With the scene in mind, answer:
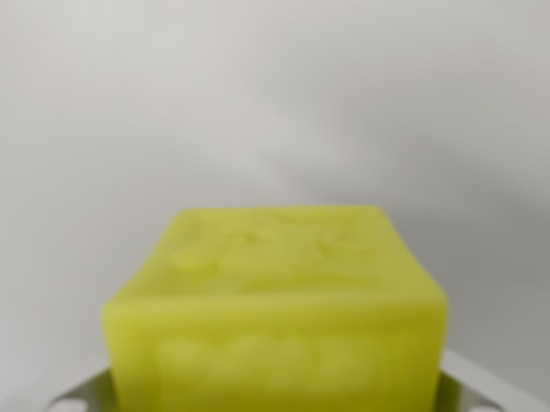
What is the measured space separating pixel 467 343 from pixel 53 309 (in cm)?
22.4

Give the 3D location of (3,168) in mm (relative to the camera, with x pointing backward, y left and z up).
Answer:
(-213, 135, 19)

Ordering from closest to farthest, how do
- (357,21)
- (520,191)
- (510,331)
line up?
1. (357,21)
2. (520,191)
3. (510,331)

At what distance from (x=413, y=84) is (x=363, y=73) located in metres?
0.024

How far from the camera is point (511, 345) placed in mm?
240

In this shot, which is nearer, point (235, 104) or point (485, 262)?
point (235, 104)

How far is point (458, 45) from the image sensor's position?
0.198 metres

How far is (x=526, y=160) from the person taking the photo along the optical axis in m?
0.212

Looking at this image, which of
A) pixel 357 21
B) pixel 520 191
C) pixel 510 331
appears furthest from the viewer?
pixel 510 331

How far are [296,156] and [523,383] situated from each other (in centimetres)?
18.2

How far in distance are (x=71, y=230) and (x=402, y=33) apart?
0.185 meters

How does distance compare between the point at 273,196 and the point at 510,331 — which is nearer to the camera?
the point at 273,196

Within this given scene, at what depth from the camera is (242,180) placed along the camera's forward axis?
0.705ft

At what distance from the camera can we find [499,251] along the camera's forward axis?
0.739 feet

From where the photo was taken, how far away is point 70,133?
0.208 metres

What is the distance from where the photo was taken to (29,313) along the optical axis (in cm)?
23.4

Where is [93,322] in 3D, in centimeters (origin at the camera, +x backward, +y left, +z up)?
(-23.6, 10.2, -6.2)

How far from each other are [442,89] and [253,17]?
0.302 feet

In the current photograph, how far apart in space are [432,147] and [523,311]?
105mm

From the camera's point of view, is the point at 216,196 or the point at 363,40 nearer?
the point at 363,40

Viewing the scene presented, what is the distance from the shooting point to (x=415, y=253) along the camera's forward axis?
0.225 metres

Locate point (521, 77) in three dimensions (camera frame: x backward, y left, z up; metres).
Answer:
(-0.202, -0.110, 0.060)

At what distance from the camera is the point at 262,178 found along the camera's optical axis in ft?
0.704
